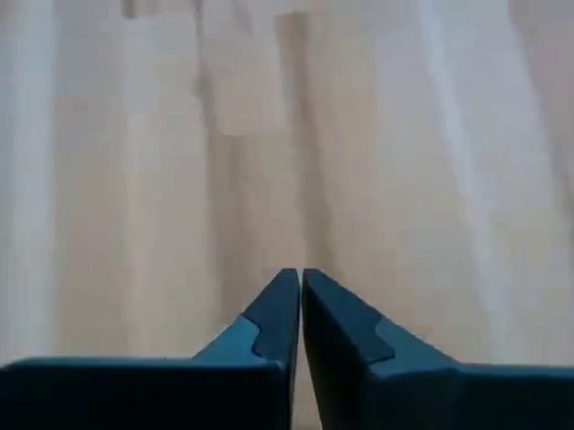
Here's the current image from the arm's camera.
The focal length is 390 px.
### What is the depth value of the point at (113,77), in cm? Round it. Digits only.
21

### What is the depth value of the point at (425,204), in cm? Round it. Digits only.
19

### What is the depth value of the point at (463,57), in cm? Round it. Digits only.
21

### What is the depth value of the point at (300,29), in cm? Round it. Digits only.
22

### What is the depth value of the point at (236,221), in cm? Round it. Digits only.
19

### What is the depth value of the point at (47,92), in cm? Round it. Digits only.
21

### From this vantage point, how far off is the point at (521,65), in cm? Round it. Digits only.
21

